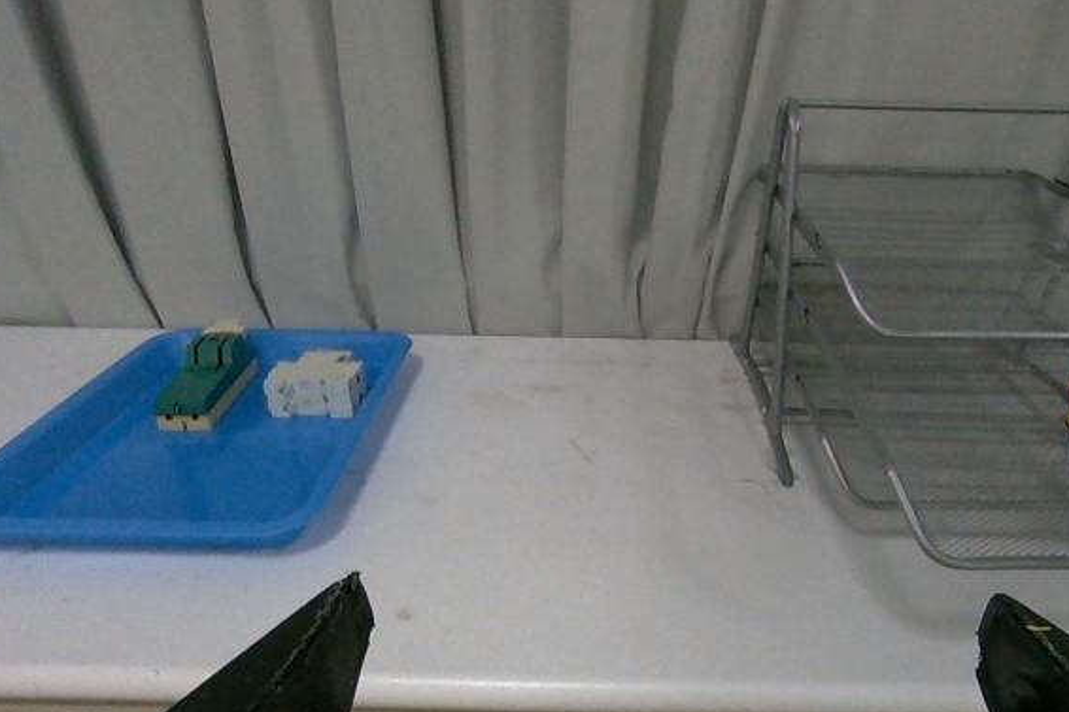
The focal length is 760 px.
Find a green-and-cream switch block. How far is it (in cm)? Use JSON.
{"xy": [204, 376], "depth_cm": 65.8}
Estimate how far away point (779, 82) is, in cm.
66.1
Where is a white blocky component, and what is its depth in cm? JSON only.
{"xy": [310, 384], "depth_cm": 64.5}
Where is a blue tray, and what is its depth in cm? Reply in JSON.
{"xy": [180, 467], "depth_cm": 59.5}
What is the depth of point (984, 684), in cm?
9.9
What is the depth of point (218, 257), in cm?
76.5
